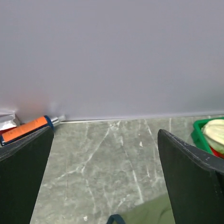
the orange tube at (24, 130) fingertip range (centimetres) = 42.4
